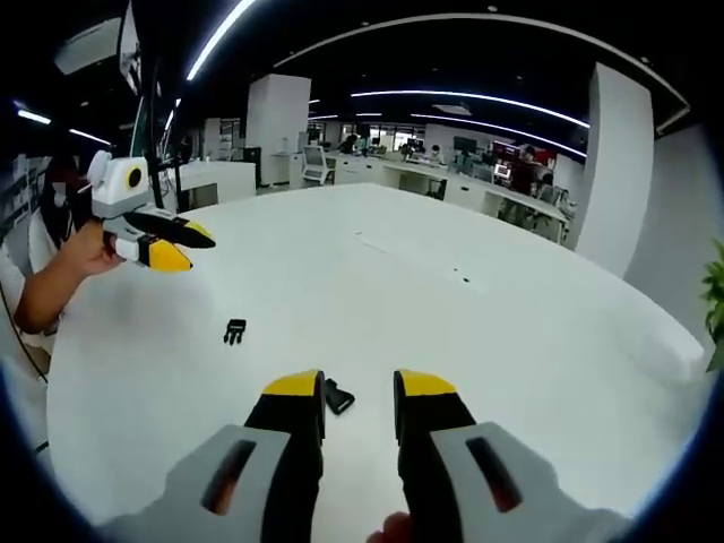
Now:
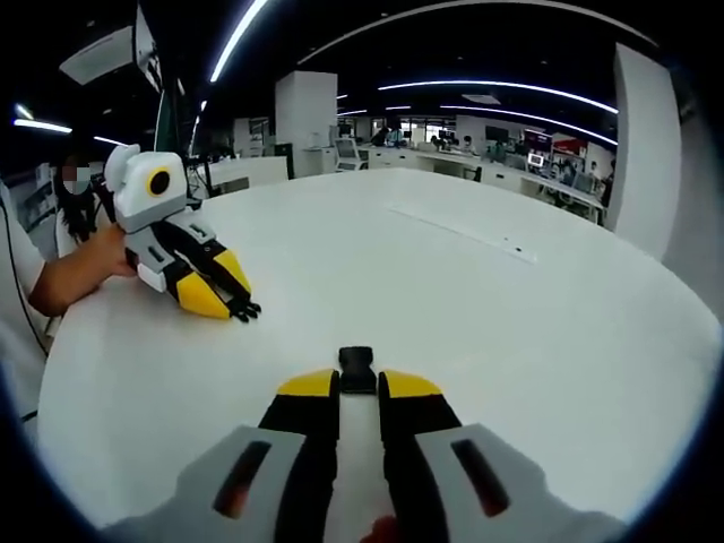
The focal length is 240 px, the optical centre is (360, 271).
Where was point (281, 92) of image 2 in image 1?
[254, 94]
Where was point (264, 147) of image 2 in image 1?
[233, 150]
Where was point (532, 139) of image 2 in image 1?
[500, 151]
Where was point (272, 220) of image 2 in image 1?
[246, 244]
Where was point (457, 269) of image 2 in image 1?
[413, 301]
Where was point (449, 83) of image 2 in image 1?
[422, 92]
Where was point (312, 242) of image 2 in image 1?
[286, 273]
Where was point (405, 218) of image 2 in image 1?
[369, 246]
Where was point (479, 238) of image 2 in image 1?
[435, 267]
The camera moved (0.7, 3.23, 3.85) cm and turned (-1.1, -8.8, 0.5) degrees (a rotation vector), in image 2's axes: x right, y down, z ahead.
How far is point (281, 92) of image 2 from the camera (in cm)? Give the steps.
Same point in image 1: (254, 94)
Lens distortion: too large to triangulate
Depth ≈ 381.8 cm
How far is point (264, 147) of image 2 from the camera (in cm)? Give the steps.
Same point in image 1: (233, 150)
Lens distortion: too large to triangulate
Depth ≈ 483.0 cm
